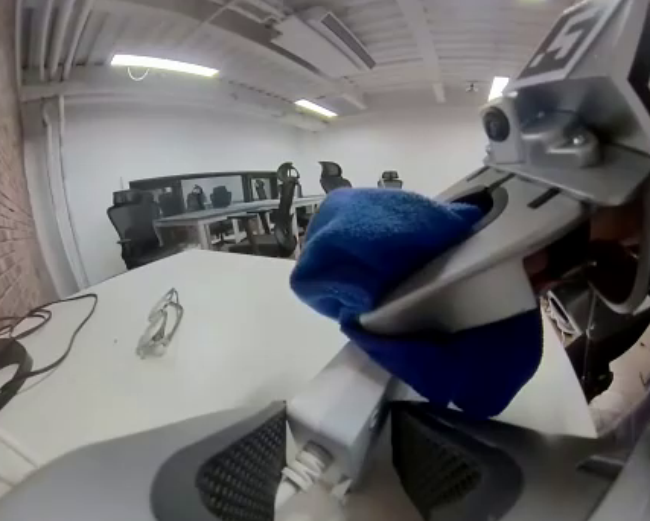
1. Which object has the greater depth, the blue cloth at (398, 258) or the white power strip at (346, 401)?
The blue cloth.
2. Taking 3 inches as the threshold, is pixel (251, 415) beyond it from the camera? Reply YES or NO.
NO.
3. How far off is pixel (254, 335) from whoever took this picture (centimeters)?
21.8 centimeters.
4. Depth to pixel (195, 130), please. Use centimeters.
347.7 centimeters.
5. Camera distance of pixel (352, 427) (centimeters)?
5.7 centimeters.
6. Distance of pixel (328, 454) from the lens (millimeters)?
57 millimeters.
